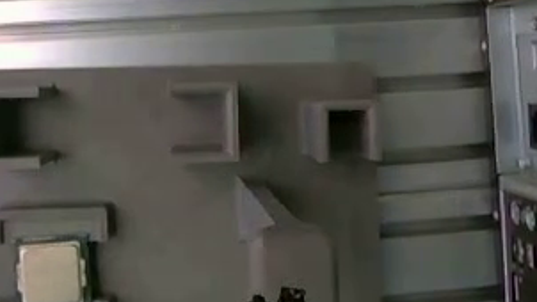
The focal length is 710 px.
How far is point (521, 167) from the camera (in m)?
0.376
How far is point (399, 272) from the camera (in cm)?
38.5
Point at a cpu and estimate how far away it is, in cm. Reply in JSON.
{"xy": [48, 274], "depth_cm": 35.0}
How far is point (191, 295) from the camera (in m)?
0.369
